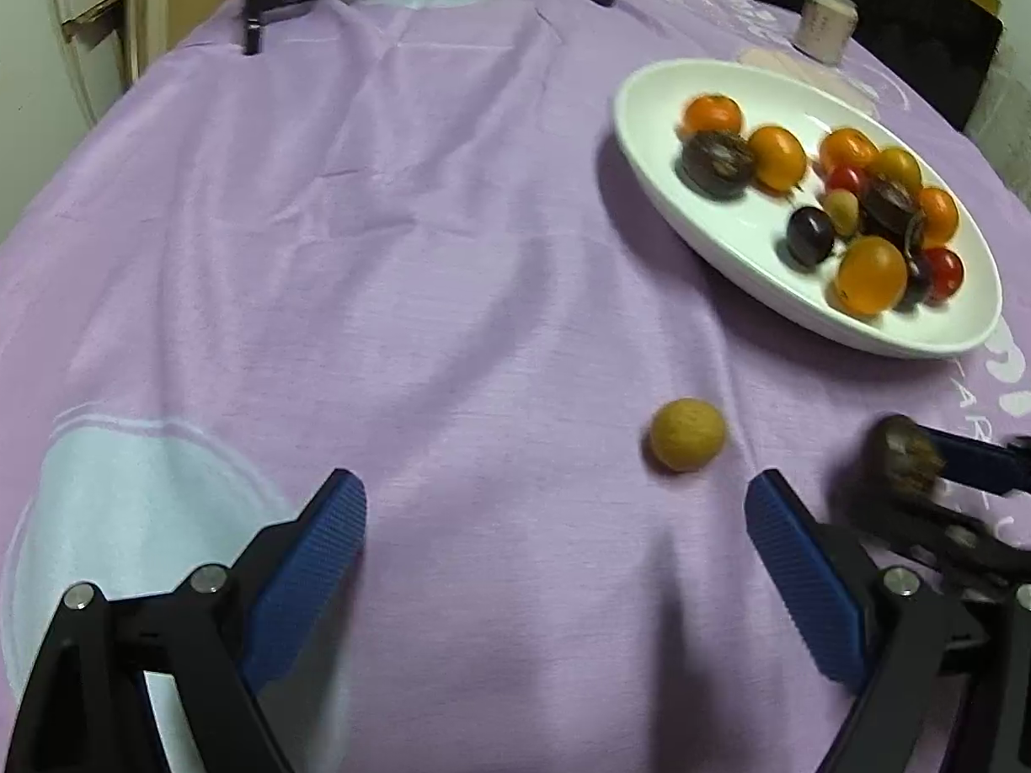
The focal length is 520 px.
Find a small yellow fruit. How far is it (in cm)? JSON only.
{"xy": [686, 436], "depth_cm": 15.6}
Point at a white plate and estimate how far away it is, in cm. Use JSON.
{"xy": [668, 82], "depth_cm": 29.5}
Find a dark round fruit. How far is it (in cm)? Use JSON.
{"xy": [808, 227], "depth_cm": 21.9}
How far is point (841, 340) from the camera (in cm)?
18.9
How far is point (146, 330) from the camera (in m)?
0.163
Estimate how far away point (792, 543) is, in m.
0.088
